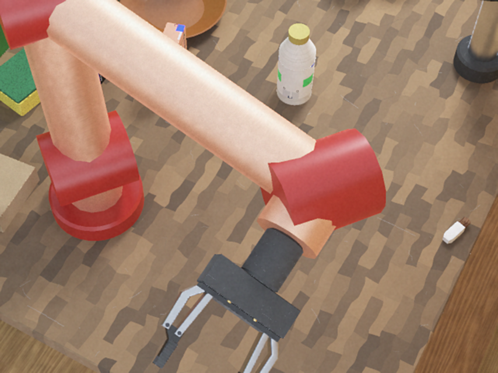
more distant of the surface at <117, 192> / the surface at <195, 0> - The surface at <195, 0>
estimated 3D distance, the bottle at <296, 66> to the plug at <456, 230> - 0.3 metres
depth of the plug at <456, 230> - 1.3 metres
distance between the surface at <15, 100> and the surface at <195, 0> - 0.4 metres
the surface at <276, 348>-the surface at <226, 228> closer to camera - The surface at <276, 348>
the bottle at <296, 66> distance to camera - 1.3 metres
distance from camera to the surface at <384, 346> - 1.2 metres
